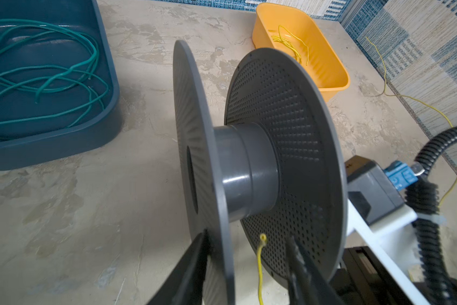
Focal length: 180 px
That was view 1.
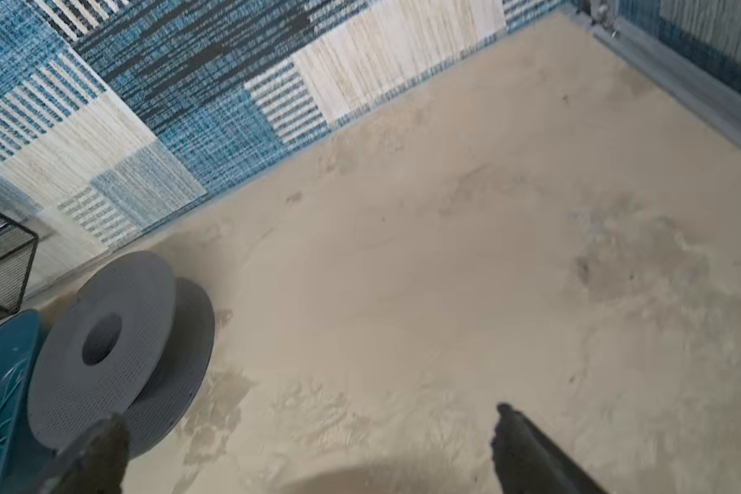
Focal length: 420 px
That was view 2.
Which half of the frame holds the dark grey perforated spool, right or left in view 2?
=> left
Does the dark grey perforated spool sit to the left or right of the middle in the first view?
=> right
